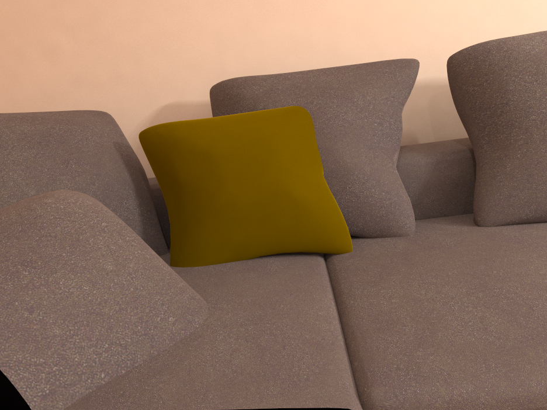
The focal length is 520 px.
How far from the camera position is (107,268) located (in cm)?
107

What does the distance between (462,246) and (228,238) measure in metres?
0.66

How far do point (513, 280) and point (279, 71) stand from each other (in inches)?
51.9

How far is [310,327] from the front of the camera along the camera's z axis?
113 centimetres

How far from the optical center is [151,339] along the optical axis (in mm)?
1047

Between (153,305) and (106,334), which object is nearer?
(106,334)

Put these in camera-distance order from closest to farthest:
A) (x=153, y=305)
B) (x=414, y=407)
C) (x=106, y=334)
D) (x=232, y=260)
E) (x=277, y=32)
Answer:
(x=414, y=407)
(x=106, y=334)
(x=153, y=305)
(x=232, y=260)
(x=277, y=32)

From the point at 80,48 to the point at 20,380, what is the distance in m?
1.61

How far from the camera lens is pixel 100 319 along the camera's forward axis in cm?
100

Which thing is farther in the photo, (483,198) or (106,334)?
(483,198)

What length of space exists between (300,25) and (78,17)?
90 cm

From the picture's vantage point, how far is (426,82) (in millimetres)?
2149

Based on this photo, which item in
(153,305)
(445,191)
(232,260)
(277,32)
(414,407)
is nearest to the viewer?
(414,407)

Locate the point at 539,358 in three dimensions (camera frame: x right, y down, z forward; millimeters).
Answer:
(472, 273, 921)

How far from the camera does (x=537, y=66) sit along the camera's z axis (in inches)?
61.6

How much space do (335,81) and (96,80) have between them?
1.03 m

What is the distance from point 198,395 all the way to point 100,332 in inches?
9.4

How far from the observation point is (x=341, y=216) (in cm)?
158

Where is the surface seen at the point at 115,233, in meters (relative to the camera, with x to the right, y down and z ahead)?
(-0.36, 0.06, 1.17)

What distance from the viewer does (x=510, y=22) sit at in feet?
6.85

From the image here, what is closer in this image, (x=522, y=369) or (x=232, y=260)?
(x=522, y=369)

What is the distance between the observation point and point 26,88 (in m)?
2.17

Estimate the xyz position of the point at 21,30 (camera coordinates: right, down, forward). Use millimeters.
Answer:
(-1026, -712, 2111)
